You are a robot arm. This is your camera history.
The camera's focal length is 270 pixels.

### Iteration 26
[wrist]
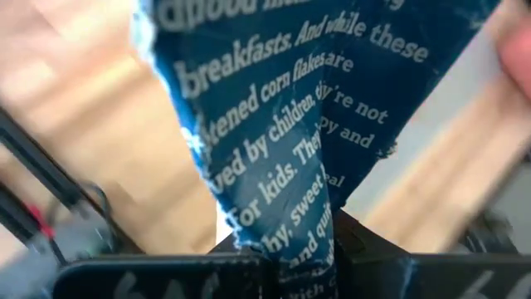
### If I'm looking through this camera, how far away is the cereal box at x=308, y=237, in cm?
6.4 centimetres.


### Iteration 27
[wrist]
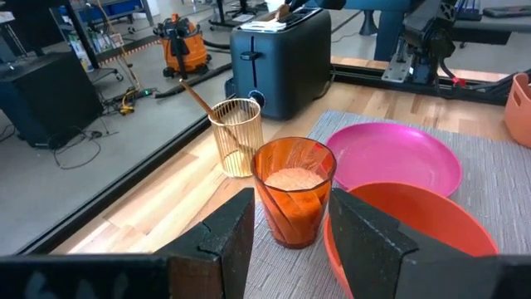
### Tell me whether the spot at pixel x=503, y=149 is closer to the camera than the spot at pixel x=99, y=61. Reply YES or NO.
YES.

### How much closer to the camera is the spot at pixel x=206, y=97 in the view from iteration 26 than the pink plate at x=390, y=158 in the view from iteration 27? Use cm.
38.3 centimetres.


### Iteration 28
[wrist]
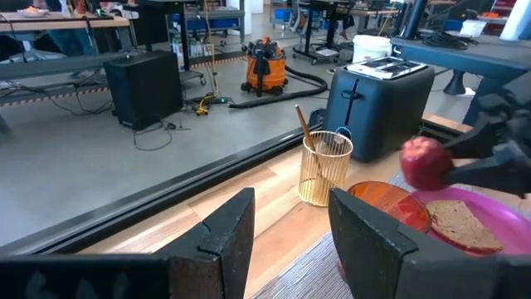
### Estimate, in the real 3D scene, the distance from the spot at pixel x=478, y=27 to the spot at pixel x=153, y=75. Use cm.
237.8 centimetres.

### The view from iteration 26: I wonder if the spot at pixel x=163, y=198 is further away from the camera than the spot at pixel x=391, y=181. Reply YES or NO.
NO.

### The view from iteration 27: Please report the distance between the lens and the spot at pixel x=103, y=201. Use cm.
40.2 centimetres.

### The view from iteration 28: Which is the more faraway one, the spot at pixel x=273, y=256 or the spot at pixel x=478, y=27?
The spot at pixel x=478, y=27.

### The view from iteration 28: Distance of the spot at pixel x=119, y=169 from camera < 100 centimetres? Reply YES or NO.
NO.

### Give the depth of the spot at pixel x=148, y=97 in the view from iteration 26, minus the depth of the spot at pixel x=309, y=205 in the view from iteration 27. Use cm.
8.1 centimetres.

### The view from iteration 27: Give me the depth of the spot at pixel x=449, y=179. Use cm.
37.7 centimetres.

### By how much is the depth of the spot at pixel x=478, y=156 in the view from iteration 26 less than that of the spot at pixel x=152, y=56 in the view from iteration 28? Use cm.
201.6 centimetres.

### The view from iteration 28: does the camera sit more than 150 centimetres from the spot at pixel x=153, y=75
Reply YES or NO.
YES.

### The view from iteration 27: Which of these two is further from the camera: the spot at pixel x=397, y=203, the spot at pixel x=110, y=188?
The spot at pixel x=110, y=188.

